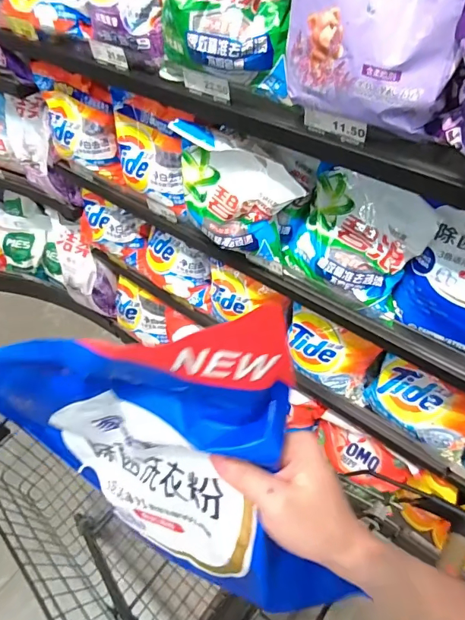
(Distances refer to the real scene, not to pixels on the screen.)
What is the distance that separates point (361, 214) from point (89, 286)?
1.118m

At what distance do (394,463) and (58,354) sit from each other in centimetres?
102.5

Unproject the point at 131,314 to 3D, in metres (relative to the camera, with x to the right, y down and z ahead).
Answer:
(-0.354, 0.017, 1.495)

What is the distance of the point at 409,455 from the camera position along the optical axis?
3.291ft

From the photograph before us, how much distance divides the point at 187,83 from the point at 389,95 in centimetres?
34.4

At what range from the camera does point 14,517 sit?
0.820 metres

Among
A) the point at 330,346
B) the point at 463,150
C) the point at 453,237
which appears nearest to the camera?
the point at 463,150

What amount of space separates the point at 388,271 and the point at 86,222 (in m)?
0.973

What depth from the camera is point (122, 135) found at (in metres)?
0.927

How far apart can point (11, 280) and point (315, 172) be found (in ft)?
5.632

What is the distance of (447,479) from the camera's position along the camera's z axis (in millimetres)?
935

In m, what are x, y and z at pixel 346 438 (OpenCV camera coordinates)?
(0.303, 0.341, 1.141)

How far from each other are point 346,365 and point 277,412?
713mm

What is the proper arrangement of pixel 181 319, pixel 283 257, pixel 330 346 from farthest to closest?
pixel 181 319 > pixel 330 346 > pixel 283 257

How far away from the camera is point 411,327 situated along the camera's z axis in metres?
0.731

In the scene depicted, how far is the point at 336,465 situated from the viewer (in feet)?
3.808

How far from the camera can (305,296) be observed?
2.782 ft

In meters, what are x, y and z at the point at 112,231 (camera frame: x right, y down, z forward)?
(-0.348, -0.229, 1.245)

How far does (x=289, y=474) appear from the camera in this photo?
0.260 m

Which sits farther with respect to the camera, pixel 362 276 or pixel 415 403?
pixel 415 403

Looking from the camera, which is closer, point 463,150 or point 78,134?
point 463,150

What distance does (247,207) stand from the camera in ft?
2.547

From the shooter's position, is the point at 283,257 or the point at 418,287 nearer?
the point at 418,287
